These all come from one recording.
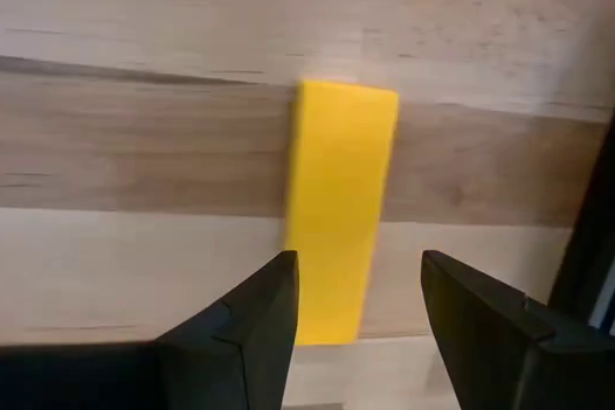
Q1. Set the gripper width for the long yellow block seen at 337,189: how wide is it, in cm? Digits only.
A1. 3.3

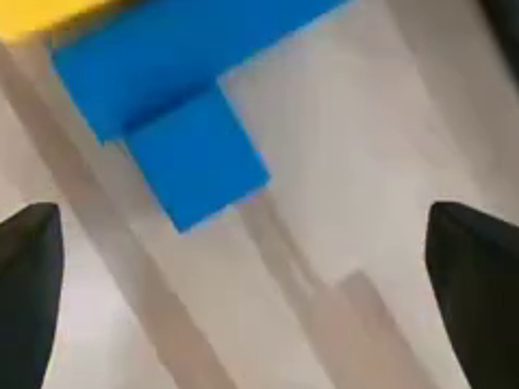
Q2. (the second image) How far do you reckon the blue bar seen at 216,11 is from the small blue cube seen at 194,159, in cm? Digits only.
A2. 4.2

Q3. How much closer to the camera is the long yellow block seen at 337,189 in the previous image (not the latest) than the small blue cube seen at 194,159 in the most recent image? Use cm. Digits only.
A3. 6.4

